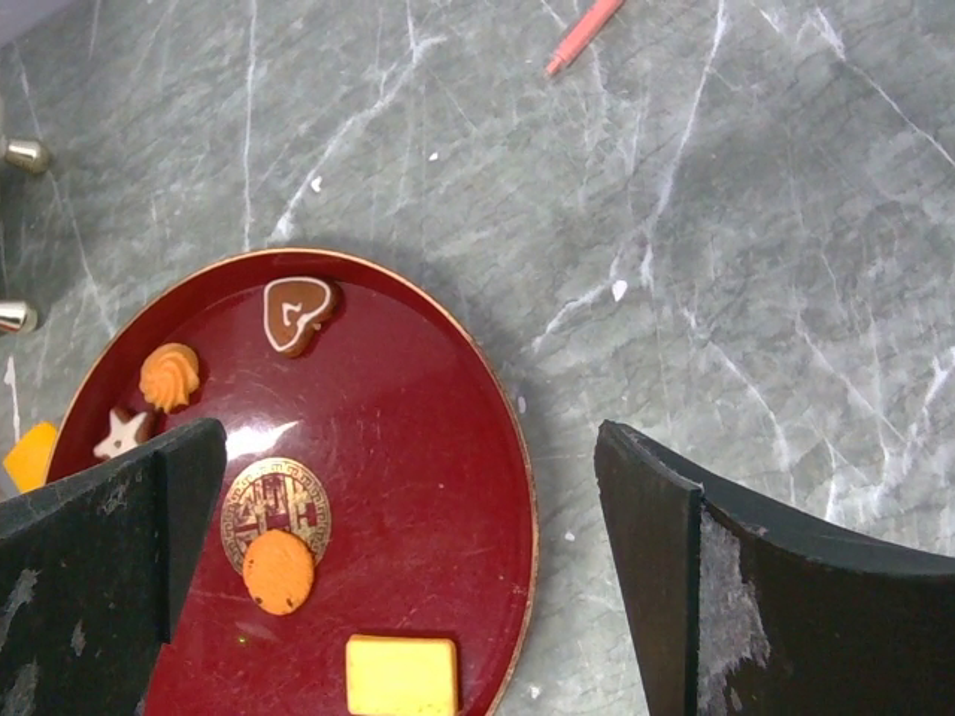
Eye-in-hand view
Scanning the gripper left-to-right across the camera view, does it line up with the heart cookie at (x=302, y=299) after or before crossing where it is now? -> Before
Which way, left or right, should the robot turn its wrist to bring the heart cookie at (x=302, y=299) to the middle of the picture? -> Left
